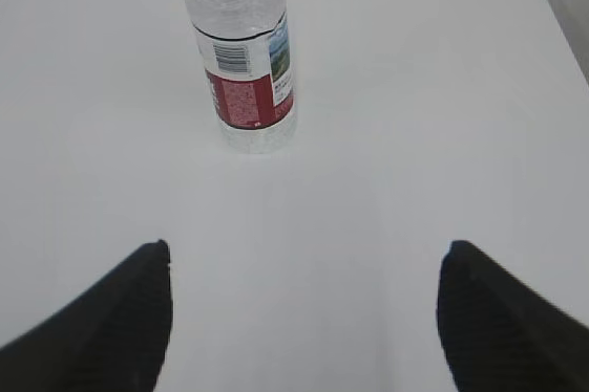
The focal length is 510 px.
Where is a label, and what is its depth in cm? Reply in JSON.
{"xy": [249, 73], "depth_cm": 34.5}
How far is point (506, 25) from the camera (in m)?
0.512
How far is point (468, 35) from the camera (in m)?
0.506
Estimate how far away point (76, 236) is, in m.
0.378
